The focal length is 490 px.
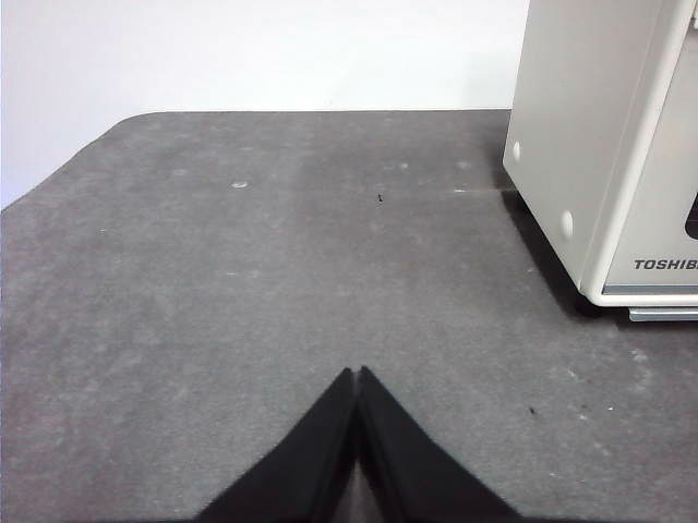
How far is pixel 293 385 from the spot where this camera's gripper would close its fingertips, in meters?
0.162

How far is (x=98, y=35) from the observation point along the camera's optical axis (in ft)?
2.121

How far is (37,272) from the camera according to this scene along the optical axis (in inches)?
14.59

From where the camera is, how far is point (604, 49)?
0.264 meters

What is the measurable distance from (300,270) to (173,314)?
0.307 feet

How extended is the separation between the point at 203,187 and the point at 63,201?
12.7cm

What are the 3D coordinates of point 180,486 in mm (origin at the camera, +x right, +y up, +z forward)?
(-80, -102, 226)

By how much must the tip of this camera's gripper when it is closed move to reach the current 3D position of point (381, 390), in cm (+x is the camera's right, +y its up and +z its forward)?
(0.4, 0.3, -1.9)

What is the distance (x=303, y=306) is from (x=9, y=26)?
613 millimetres

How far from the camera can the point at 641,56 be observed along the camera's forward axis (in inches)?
9.00

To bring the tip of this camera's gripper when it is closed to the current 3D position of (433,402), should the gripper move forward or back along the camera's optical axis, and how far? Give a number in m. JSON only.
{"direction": "forward", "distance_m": 0.142}

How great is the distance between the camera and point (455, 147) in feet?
1.896

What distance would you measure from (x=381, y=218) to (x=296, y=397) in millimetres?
209

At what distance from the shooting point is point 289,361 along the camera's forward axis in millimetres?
291

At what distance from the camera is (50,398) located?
271 millimetres

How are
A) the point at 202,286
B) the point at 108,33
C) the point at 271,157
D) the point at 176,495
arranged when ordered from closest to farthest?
1. the point at 176,495
2. the point at 202,286
3. the point at 271,157
4. the point at 108,33

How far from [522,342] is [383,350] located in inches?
3.37

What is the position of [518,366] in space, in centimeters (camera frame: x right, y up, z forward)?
(9.3, -6.0, 28.6)

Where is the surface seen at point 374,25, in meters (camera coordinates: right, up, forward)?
(0.022, 0.307, 0.644)

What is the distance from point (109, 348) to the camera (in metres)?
0.303

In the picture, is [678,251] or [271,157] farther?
[271,157]

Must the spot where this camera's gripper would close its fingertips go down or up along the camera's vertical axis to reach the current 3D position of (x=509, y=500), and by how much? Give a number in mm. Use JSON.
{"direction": "down", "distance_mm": 76}

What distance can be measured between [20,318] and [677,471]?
1.269 ft

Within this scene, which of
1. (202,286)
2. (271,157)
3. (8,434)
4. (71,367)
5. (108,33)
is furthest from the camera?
(108,33)

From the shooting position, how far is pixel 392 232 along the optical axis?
0.416 m

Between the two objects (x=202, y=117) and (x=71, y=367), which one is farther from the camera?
(x=202, y=117)

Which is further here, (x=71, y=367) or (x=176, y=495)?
(x=71, y=367)
